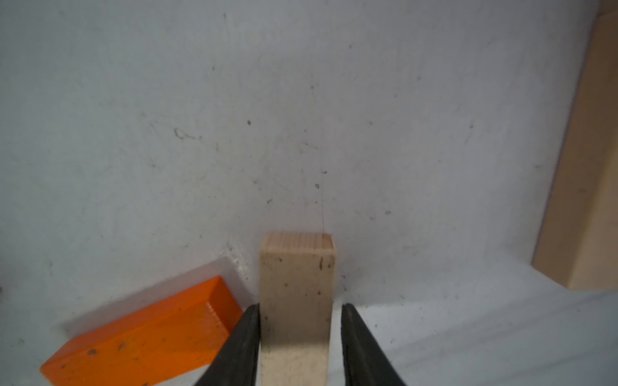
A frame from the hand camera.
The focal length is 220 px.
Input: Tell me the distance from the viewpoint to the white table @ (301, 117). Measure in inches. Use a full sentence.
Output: The distance from the camera to the white table @ (301, 117) is 3.1 in.
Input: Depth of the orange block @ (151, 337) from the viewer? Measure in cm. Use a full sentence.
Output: The camera sees the orange block @ (151, 337) at a depth of 8.9 cm.
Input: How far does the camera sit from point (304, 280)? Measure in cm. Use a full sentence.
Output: The estimated depth of point (304, 280) from the camera is 8.0 cm.
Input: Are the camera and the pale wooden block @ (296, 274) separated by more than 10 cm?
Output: No
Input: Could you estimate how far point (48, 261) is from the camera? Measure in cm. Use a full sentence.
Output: Point (48, 261) is at a depth of 9.4 cm.
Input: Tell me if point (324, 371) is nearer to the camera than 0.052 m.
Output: No
